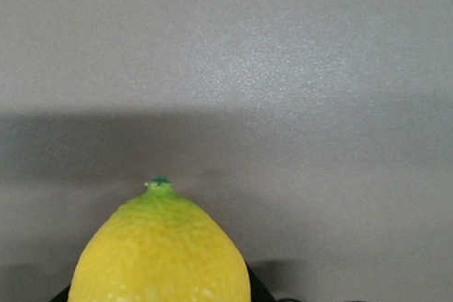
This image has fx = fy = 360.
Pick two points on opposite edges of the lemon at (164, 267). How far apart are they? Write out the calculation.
Physical size ≈ 5.3 cm
Opposite edges: (76, 267), (245, 267)
Apparent size = 245 - 76 = 169 px
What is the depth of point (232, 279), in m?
0.105
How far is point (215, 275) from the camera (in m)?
0.101
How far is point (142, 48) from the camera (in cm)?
14.2
